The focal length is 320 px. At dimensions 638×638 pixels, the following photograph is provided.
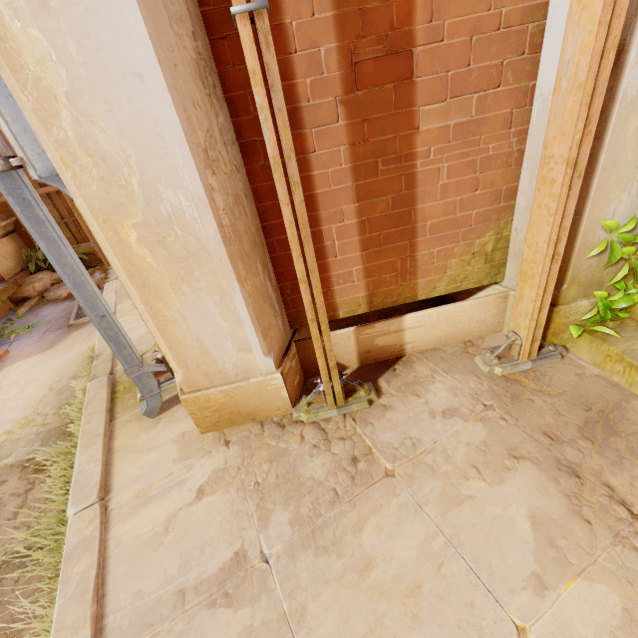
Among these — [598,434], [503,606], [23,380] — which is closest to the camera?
[503,606]

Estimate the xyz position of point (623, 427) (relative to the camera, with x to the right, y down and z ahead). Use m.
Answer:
(1.82, 0.65, 1.91)

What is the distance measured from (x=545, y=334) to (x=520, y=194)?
1053 millimetres

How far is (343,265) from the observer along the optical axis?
2330 millimetres

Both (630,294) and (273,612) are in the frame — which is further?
(630,294)

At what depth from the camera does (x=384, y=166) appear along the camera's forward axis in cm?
201

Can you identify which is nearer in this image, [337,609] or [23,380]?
[337,609]

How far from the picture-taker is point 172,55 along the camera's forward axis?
1330 mm

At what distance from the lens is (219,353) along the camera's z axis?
6.93 feet

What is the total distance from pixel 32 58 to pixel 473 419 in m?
2.87

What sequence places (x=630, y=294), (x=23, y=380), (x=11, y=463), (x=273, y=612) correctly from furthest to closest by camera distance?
(x=23, y=380) → (x=11, y=463) → (x=630, y=294) → (x=273, y=612)

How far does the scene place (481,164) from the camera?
209 cm

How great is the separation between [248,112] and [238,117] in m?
0.06

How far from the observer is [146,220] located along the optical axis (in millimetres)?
1615

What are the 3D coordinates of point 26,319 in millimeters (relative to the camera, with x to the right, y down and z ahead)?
(-4776, 8, 5207)

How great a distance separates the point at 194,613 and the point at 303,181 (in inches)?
93.3

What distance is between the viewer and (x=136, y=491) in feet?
6.98

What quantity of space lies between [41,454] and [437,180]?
3827 millimetres

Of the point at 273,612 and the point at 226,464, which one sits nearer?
the point at 273,612

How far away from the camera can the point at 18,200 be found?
5.65ft

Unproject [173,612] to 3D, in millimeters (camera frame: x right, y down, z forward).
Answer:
(-707, 1431, 1555)

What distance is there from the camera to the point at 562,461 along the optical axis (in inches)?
71.4

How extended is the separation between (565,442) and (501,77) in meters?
2.17
